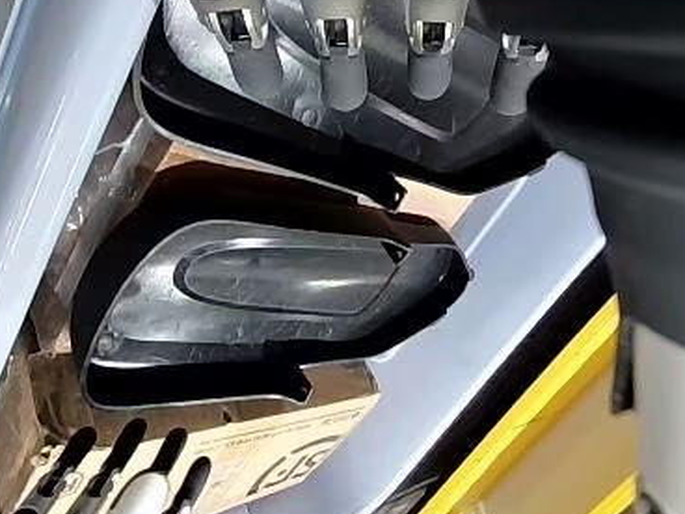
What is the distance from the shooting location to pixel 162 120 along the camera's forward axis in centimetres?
21.9

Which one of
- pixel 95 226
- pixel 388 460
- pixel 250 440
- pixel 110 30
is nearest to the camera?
pixel 110 30

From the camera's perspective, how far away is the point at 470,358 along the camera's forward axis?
0.475 metres

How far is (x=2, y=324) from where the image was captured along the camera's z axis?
22.4 cm

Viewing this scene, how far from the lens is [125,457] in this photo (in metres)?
0.303

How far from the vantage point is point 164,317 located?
0.988ft

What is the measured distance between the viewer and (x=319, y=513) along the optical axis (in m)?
0.541

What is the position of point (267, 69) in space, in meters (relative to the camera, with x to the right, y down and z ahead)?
(-0.021, -0.053, 0.163)

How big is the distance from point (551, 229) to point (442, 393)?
0.165 m

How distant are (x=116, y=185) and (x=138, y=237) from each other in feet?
0.088

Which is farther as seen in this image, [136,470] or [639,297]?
[136,470]

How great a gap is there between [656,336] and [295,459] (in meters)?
0.429

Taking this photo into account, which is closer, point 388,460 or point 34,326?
point 34,326

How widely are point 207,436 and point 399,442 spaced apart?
8.25 inches

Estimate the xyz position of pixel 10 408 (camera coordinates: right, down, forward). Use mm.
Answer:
(-166, 75, 311)

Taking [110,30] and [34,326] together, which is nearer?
[110,30]

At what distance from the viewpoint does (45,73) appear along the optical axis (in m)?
0.171

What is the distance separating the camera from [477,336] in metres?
0.469

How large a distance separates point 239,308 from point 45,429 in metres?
0.105

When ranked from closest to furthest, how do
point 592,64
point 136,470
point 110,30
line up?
point 592,64 → point 110,30 → point 136,470

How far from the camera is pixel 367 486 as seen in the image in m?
0.538

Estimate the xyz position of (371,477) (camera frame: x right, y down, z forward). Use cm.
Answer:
(2.7, 19.6, 53.4)

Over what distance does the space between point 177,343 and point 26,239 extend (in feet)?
0.432
